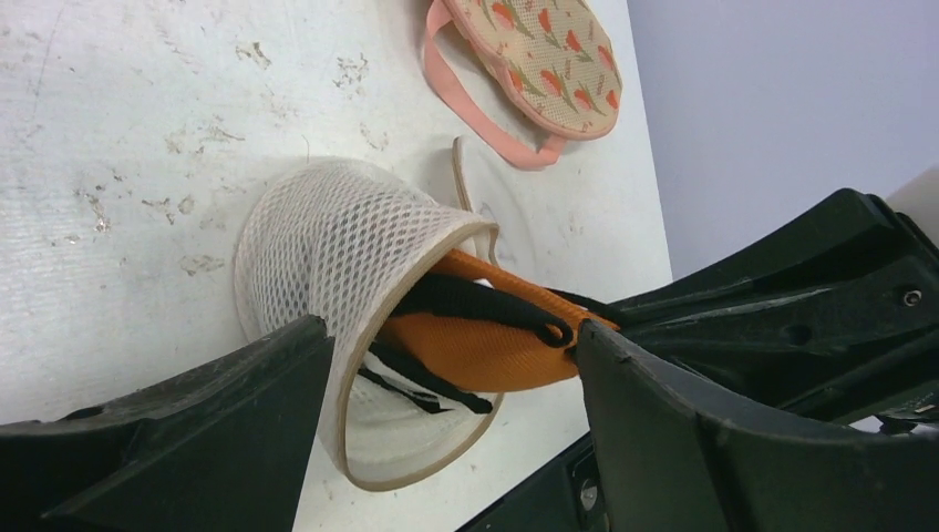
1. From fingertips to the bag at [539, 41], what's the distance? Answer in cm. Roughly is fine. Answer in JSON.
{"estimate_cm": 39}
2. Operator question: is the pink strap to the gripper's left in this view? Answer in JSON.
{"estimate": false}
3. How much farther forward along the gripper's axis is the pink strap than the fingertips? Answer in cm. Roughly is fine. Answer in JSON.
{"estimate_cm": 29}
